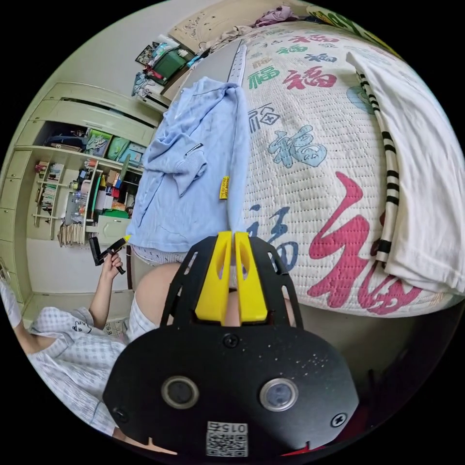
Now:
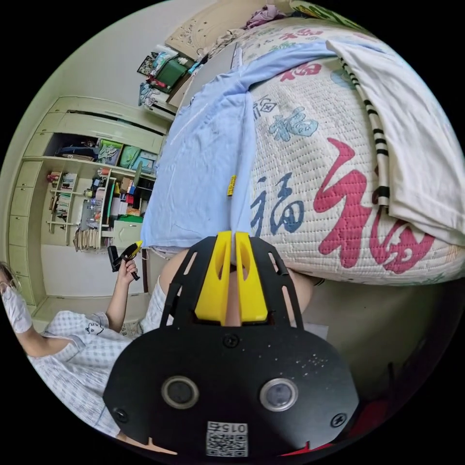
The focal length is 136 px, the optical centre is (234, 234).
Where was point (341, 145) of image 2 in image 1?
[350, 182]
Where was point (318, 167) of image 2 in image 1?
[320, 208]
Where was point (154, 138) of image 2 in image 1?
[145, 131]
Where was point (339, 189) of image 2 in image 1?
[339, 237]
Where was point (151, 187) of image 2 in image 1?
[137, 181]
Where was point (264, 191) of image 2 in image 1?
[257, 222]
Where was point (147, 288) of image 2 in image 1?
[132, 285]
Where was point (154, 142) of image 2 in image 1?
[145, 134]
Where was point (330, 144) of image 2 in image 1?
[338, 180]
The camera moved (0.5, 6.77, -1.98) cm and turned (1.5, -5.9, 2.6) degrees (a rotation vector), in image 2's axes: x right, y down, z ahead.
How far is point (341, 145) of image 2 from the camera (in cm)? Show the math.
Match in image 1: (350, 182)
Lens distortion: too large to triangulate
Estimated depth ≈ 15.4 cm
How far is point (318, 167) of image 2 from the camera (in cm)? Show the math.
Match in image 1: (320, 208)
Lens distortion: too large to triangulate
Estimated depth ≈ 18.0 cm
